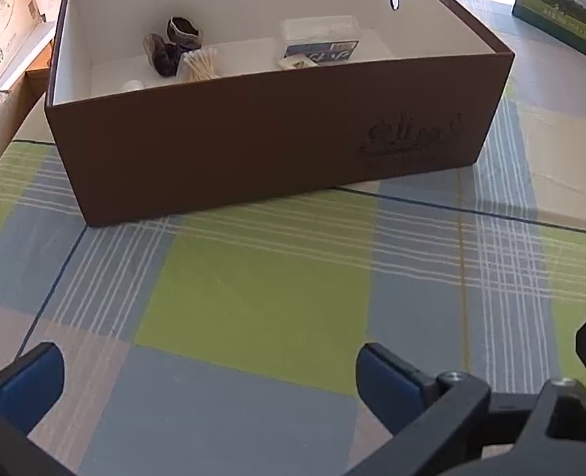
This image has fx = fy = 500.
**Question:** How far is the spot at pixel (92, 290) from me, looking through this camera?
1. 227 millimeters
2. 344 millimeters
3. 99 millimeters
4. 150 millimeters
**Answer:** 2.

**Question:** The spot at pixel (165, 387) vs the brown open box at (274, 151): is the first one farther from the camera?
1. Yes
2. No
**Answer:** 2.

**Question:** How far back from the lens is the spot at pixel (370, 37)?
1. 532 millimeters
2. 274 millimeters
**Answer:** 1.

